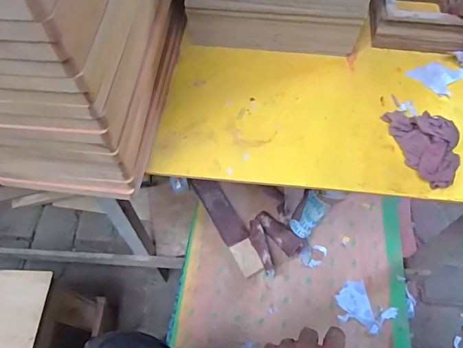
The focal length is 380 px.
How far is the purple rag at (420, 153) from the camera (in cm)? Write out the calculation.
Endpoints: (398, 110), (440, 188)
Physical span ≈ 9.0 cm
Span in the image = √((440 - 398)² + (188 - 110)²) = 89 px
Depth = focal length × physical span / span in the image = 380 × 9.0 / 89 = 38.4 cm
